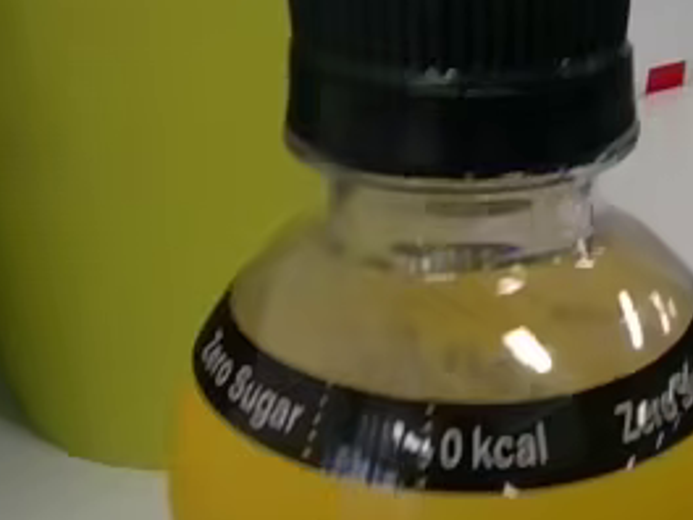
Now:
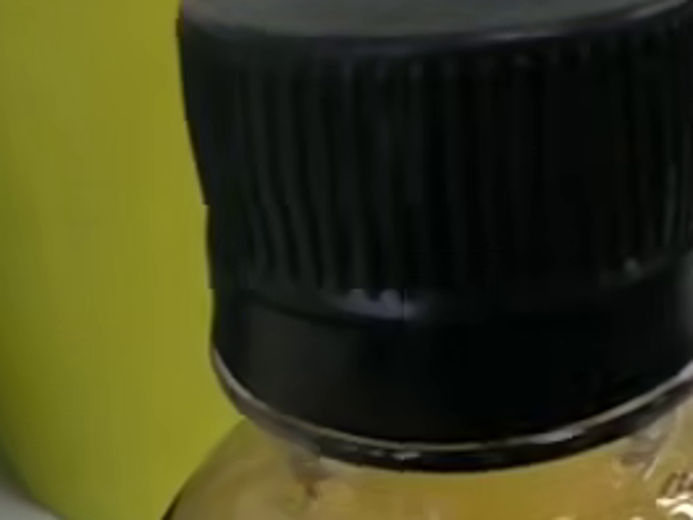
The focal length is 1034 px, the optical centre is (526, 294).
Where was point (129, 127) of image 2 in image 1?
[158, 81]
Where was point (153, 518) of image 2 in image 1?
[150, 451]
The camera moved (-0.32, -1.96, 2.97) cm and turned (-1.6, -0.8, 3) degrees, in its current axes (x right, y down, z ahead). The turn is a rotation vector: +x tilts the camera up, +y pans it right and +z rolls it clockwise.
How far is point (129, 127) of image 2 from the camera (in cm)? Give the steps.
In image 1: (158, 81)
Lens distortion: small
Corrected for the turn = (158, 81) rotated by (1.6, 0.8, -3) degrees = (161, 71)
Disparity in y = 71 - 127 = -56 px
Pixels from centre = 71 - 294 = -223 px
Depth = (focal length * move down - pixels from centre * move ahead) / disparity = (1034 * (-1.96) - (-223) * 2.97) / (-56) = (-2026.64 - (-662.31)) / (-56) = -1364.33 / (-56) = 24.4 cm
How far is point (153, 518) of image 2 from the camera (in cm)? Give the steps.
In image 1: (150, 451)
Lens distortion: small
Corrected for the turn = (150, 451) rotated by (1.6, 0.8, -3) degrees = (176, 440)
Disparity in y = 440 - 518 = -78 px
Pixels from centre = 440 - 294 = 146 px
Depth = (focal length * move down - pixels from centre * move ahead) / disparity = (1034 * (-1.96) - 146 * 2.97) / (-78) = (-2026.64 - 433.62) / (-78) = -2460.26 / (-78) = 31.5 cm
